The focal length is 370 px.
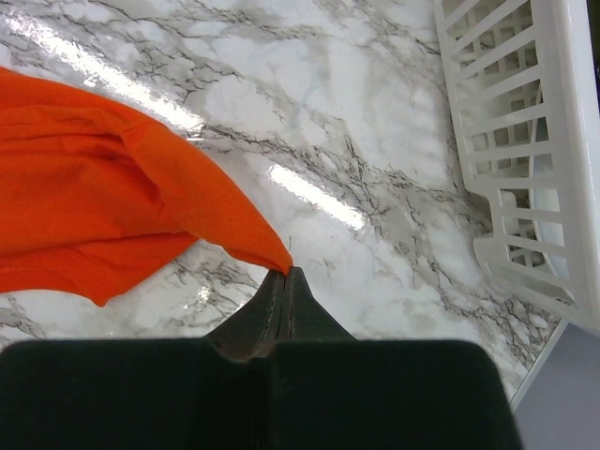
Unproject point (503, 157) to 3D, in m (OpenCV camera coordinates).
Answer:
(0.146, -0.050, 0.266)

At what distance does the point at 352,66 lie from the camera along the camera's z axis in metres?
0.319

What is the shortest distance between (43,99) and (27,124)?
0.070 ft

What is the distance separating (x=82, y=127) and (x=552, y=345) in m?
0.485

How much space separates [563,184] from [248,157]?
0.736ft

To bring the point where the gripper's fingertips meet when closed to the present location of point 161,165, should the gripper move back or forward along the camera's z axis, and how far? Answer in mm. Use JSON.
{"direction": "forward", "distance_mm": 84}

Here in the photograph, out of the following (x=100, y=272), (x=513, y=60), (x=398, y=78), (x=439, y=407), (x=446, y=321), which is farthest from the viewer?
(x=446, y=321)

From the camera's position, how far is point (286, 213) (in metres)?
0.324

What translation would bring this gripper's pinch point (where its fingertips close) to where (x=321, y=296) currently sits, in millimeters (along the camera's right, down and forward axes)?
(23, 44, 188)

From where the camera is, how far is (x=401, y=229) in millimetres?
343

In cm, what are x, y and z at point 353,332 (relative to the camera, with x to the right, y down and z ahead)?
(4.8, 9.9, 34.6)

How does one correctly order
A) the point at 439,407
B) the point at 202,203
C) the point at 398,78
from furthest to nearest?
the point at 398,78 > the point at 202,203 > the point at 439,407

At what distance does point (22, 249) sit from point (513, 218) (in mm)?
372

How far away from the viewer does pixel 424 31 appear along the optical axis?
1.071ft

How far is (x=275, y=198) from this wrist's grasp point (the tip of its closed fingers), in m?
0.178

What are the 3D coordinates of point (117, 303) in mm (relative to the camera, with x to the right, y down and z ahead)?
(-156, 64, 309)

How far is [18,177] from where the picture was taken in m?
0.264

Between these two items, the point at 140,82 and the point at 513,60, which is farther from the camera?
the point at 140,82

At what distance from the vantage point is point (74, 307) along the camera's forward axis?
303 millimetres

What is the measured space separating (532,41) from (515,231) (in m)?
0.130

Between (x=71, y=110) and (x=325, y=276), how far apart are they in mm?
241

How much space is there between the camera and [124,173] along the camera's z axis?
10.53 inches

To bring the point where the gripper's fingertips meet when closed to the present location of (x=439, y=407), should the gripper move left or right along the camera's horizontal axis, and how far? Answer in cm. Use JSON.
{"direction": "right", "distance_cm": 1.7}

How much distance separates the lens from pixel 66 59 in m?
0.283

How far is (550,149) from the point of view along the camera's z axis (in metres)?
0.213

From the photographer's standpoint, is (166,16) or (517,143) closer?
(517,143)

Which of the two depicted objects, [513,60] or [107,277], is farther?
[107,277]
